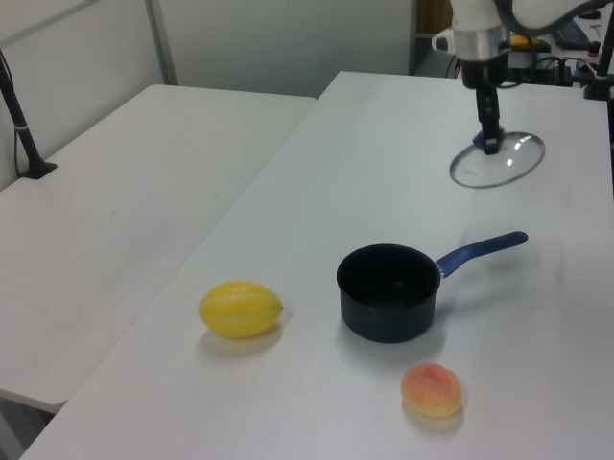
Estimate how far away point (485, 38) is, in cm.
91.0
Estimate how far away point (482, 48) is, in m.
0.92
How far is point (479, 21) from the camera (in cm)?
89.8
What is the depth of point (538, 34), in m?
0.81
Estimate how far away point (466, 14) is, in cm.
90.0
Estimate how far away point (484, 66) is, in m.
0.96
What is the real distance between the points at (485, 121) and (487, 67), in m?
0.09
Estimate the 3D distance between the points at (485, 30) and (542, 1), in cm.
13.5
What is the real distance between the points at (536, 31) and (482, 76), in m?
0.15
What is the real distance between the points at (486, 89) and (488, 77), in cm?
2.1
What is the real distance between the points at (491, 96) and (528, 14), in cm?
19.7
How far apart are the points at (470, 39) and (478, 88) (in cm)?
8.7
